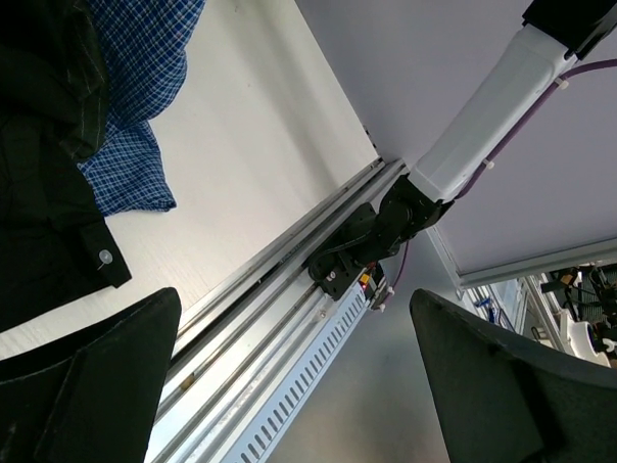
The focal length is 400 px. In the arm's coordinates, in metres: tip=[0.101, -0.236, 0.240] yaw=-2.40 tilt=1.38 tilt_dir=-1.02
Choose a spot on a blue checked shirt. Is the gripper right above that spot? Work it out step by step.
Blue checked shirt: pixel (143, 35)
Spot straight below the gripper: (78, 365)
Offset right in the picture ≈ -0.051 m (measured in the arm's xy plane; from this camera angle, the point appears right of the landing spot)
Offset up in the picture ≈ 0.186 m
Picture right, in the arm's axes = (cos(yaw), sin(yaw)) = (cos(-2.40), sin(-2.40)) = (-0.737, -0.675)
Picture up, in the arm's axes = (-sin(yaw), cos(yaw)) = (0.675, -0.737)
Move = offset right * picture right + offset up * picture up = -0.051 * (-0.737, -0.675) + 0.186 * (0.675, -0.737) = (0.163, -0.103) m
New position = tip + move = (0.101, -0.236) + (0.163, -0.103) = (0.264, -0.339) m
Length of the move = sqrt(0.163^2 + (-0.103)^2) = 0.193 m
Lined up (within 0.02 m)? 0.193 >= 0.02, so no
